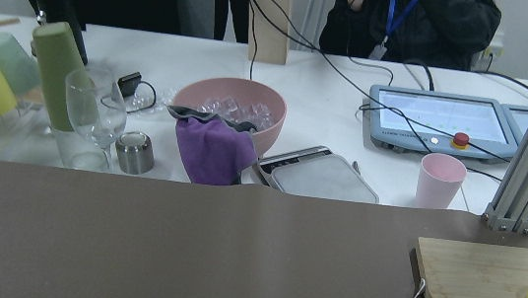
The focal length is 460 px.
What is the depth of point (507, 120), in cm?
99.7
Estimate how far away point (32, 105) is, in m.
0.875
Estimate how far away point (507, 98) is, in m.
1.143
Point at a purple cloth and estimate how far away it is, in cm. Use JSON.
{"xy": [215, 152], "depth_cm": 72.8}
